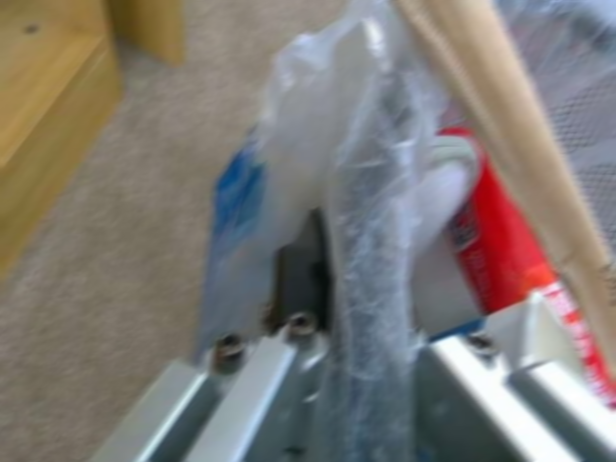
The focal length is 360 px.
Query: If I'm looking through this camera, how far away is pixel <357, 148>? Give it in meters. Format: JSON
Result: {"value_m": 0.098}
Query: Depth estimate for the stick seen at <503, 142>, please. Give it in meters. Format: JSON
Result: {"value_m": 0.093}
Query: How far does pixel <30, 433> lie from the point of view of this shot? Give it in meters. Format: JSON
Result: {"value_m": 0.343}
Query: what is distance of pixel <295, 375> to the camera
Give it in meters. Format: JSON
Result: {"value_m": 0.091}
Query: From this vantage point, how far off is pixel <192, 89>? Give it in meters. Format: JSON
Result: {"value_m": 0.560}
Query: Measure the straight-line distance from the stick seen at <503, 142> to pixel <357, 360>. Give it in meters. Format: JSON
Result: {"value_m": 0.055}
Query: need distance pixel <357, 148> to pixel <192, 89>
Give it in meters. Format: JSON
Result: {"value_m": 0.523}
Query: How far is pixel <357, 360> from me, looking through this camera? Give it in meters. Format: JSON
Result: {"value_m": 0.090}
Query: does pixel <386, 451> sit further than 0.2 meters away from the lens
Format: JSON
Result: {"value": false}
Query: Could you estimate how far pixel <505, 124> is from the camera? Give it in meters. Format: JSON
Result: {"value_m": 0.090}
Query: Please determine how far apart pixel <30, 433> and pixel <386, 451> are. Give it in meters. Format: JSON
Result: {"value_m": 0.405}
